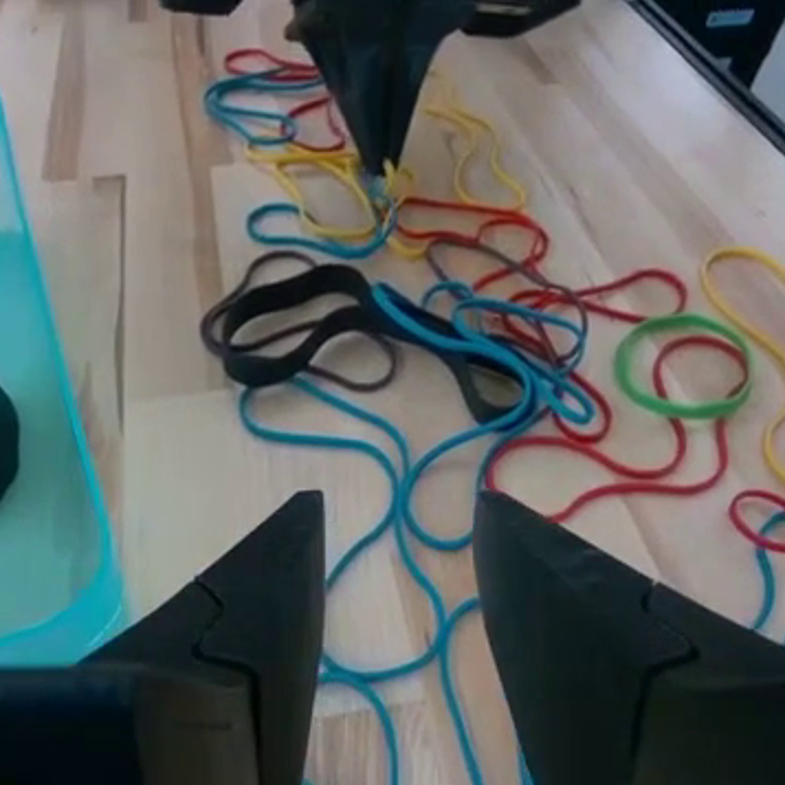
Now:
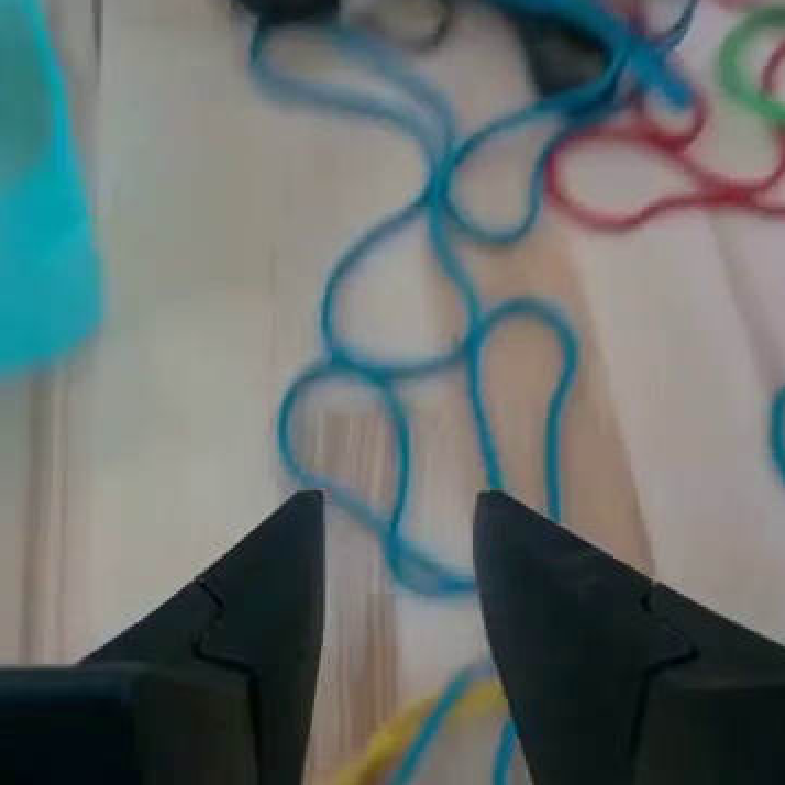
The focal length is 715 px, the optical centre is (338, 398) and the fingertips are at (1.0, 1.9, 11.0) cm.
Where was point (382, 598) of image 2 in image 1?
out of view
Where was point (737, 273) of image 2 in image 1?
[658, 551]
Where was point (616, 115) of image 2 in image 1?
[538, 424]
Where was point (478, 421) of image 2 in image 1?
[452, 710]
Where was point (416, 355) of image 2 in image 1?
[397, 657]
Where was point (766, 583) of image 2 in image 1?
out of view
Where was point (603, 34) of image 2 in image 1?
[513, 366]
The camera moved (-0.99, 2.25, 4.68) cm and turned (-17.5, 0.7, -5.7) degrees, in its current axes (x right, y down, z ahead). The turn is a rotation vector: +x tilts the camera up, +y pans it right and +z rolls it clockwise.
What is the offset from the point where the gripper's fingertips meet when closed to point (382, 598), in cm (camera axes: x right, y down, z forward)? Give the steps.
In image 1: out of view, so can't triangulate
Estimated depth ≈ 15.9 cm
Right of the camera = (x − centre x) × depth ÷ focal length = (382 − 338) × 15.9 ÷ 715 = 1.0 cm
Down from the camera = (y − centre y) × depth ÷ focal length = (598 − 398) × 15.9 ÷ 715 = 4.4 cm
Offset = (right, down, depth) − fingertips = (1.0, 4.4, 15.9) − (1.0, 1.9, 11.0) = (0.0, 2.5, 4.9) cm
Would closing now pinch that exact spot? no
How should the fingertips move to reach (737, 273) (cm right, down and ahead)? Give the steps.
In image 1: (658, 551)
Lens distortion: small
Corrected for the turn = (658, 551) rotated by (17.5, -0.7, 5.7) degrees = (634, 360)
Shift in x = 634 − 737 = -103 px
Pixels from centre = 634 − 338 = 296 px
Depth = (focal length × move right − pixels from centre × move ahead) ÷ shift = (715 × (-0.99) − 296 × 4.68) ÷ (-103) = (-707.85 − 1385.28) ÷ (-103) = -2093.13 ÷ (-103) = 20.3 cm
Right of the camera = (x − centre x) × depth ÷ focal length = (737 − 338) × 20.3 ÷ 715 = 11.3 cm
Down from the camera = (y − centre y) × depth ÷ focal length = (273 − 398) × 20.3 ÷ 715 = -3.5 cm
Offset = (right, down, depth) − fingertips = (11.3, -3.5, 20.3) − (1.0, 1.9, 11.0) = (10.3, -5.4, 9.3) cm
Would closing now pinch that exact spot? no
